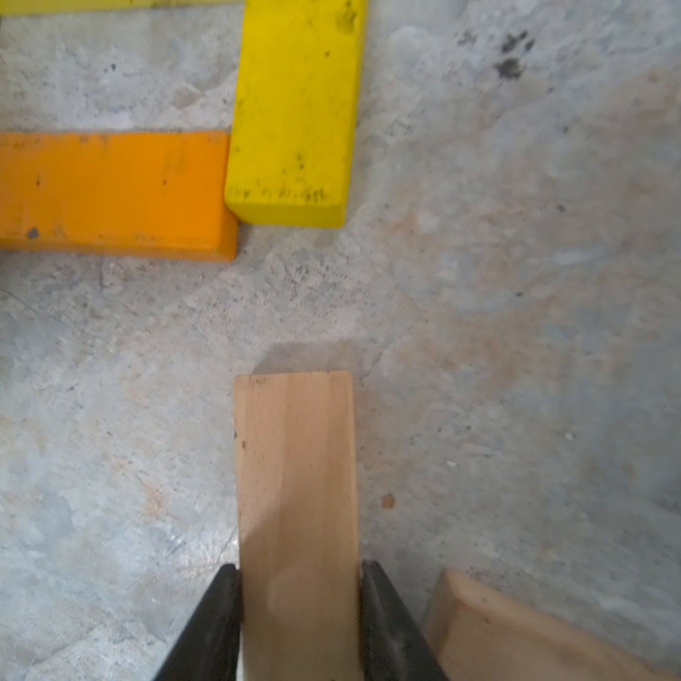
<question>What is the fingertip distance to the tan block at x=296, y=471?</question>
<answer>26mm</answer>
